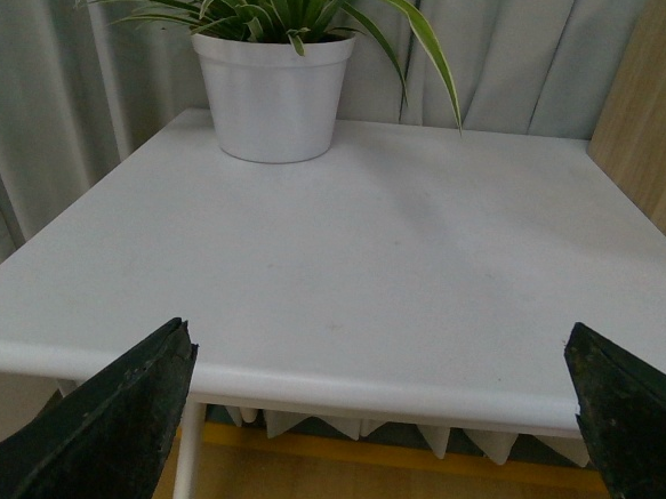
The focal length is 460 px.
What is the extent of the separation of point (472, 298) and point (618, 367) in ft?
0.885

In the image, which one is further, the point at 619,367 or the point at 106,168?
the point at 106,168

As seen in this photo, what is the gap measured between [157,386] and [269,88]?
0.427 meters

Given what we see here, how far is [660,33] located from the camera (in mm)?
476

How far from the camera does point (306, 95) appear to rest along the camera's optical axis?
0.479 m

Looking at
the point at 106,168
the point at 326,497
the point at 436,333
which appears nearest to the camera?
the point at 436,333

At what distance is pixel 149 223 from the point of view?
1.354 feet

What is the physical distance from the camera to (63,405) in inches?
2.79

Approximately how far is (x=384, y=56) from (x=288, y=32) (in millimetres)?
219

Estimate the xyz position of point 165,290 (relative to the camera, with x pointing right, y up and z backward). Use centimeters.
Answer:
(-12.3, -3.0, -33.4)

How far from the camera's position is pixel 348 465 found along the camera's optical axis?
3.179 ft

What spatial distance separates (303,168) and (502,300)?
27.5 cm

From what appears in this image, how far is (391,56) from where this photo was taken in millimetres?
599

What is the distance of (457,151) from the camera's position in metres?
0.592

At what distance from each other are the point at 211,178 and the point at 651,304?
422 millimetres

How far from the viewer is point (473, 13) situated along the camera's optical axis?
0.568 metres

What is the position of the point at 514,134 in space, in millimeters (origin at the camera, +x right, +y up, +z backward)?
(264, 168, -662)

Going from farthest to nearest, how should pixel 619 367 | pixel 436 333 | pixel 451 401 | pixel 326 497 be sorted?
pixel 326 497 → pixel 436 333 → pixel 451 401 → pixel 619 367

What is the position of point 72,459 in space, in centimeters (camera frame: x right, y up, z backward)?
(-3.6, -2.9, -6.2)

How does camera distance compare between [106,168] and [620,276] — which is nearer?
[620,276]

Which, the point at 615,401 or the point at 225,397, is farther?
the point at 225,397

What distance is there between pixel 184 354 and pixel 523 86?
64.1cm

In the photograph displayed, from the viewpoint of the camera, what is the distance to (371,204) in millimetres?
461
